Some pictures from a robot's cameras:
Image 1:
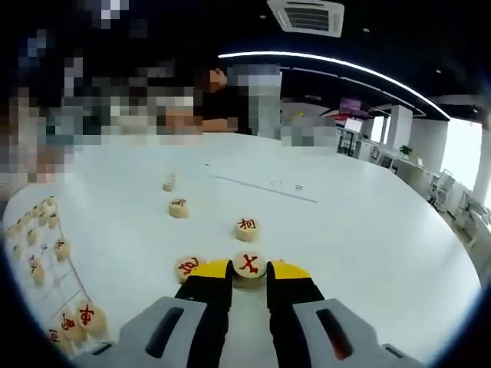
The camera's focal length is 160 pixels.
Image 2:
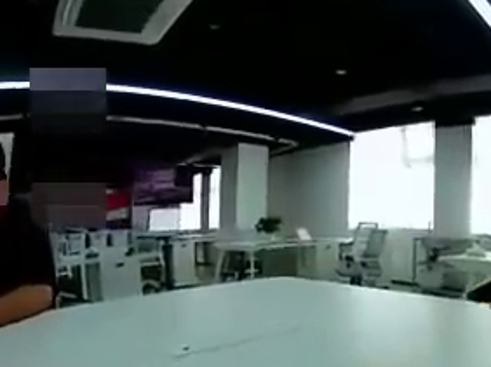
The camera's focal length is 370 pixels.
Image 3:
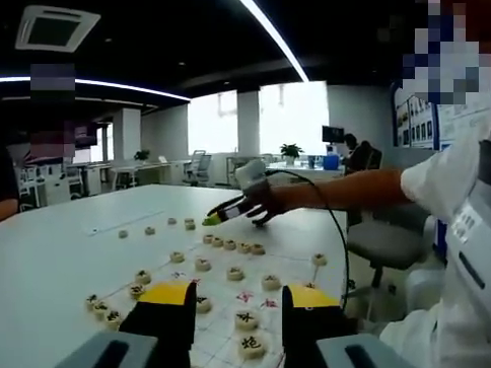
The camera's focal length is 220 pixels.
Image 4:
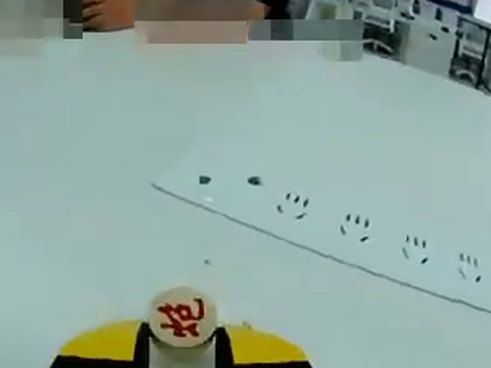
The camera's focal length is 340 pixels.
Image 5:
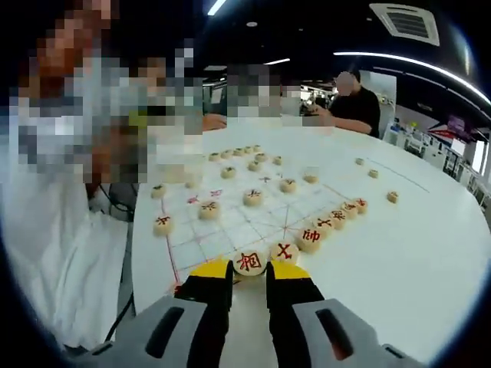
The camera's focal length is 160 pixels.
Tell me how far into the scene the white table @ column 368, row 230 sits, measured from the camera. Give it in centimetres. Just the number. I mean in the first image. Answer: 17.7
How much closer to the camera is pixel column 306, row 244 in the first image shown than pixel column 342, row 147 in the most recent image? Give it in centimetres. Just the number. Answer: 31.5
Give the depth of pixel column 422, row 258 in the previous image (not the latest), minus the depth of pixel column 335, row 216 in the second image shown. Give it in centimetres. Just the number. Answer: -592.3
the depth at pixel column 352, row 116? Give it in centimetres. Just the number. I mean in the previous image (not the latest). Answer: 36.0
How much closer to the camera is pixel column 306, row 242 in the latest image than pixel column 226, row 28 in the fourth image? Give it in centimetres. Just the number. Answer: 57.5
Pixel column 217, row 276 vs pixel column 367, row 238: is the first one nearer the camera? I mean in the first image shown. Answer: Yes.
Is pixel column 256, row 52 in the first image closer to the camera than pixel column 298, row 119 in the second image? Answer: Yes.
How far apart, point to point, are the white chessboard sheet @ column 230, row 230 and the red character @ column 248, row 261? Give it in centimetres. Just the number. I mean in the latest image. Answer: 6.4
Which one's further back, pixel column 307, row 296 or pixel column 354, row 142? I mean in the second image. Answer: pixel column 354, row 142
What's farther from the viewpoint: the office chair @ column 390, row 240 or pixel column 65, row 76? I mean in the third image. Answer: pixel column 65, row 76
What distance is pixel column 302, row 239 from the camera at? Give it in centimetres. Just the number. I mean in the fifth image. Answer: 14.2
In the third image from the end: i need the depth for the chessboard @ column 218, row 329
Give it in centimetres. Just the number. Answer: 19.9
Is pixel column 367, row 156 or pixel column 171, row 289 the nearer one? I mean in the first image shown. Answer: pixel column 171, row 289
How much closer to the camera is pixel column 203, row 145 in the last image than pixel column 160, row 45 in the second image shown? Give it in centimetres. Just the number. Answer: 300.3
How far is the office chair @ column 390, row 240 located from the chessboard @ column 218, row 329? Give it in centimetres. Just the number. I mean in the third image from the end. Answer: 97.4
